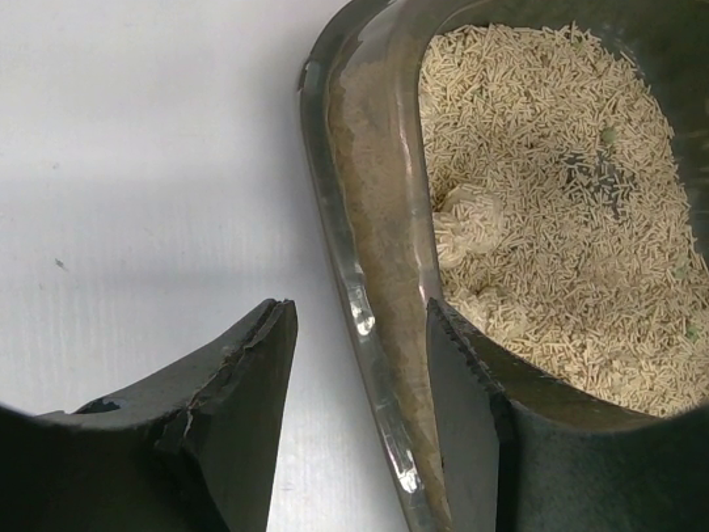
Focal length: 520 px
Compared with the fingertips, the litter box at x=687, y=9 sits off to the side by 18 centimeters right.
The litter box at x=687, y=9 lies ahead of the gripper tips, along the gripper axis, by 21 centimeters.
